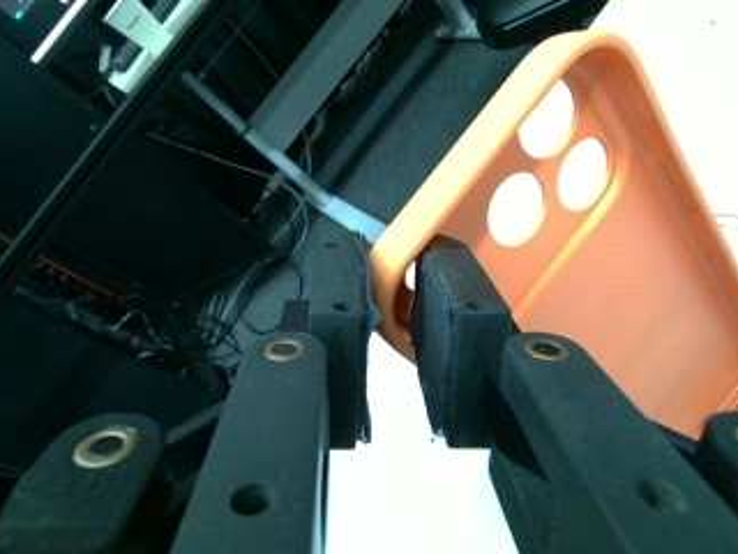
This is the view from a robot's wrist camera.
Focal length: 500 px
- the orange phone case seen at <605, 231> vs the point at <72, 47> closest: orange phone case seen at <605, 231>
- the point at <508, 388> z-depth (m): 0.07
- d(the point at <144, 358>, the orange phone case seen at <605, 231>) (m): 1.34
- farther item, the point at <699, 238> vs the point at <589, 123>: point at <699, 238>
